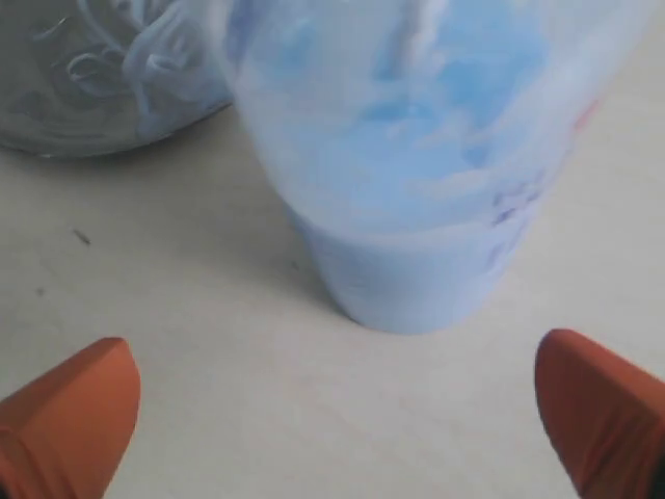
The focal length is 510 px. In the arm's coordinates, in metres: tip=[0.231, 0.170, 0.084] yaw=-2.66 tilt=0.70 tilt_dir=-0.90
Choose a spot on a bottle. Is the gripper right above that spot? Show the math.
Bottle: pixel (416, 187)
Going straight down, the gripper lands at: (367, 388)
Offset right in the image ≈ 0.019 m
Offset up in the image ≈ 0.034 m
Image right, in the arm's axes = (cos(yaw), sin(yaw)) = (cos(-2.66), sin(-2.66)) = (-0.886, -0.463)
Image up, in the arm's axes = (-sin(yaw), cos(yaw)) = (0.463, -0.886)
Move = offset right × image right + offset up × image up = 0.019 × (-0.886, -0.463) + 0.034 × (0.463, -0.886) = (-0.001, -0.039) m
Goal = tip + move = (0.231, 0.170) + (-0.001, -0.039) = (0.230, 0.131) m
Distance to move = √((-0.001)² + (-0.039)²) = 0.039 m
Lined up (within 0.02 m)? 0.039 ≥ 0.02, so no
